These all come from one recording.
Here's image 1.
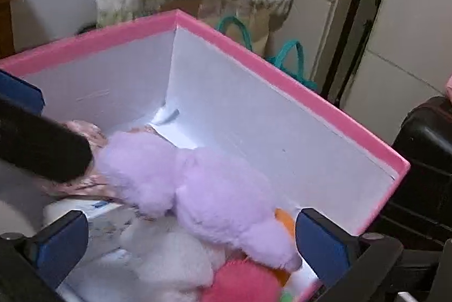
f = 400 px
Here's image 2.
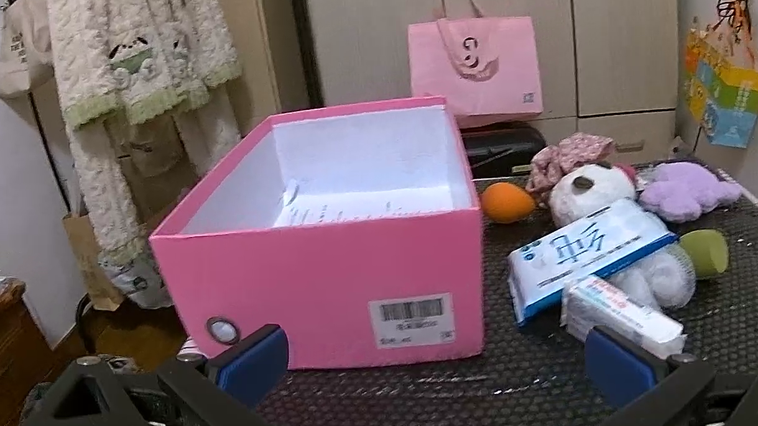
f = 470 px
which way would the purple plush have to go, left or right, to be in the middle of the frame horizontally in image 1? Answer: right
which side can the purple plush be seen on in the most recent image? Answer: right
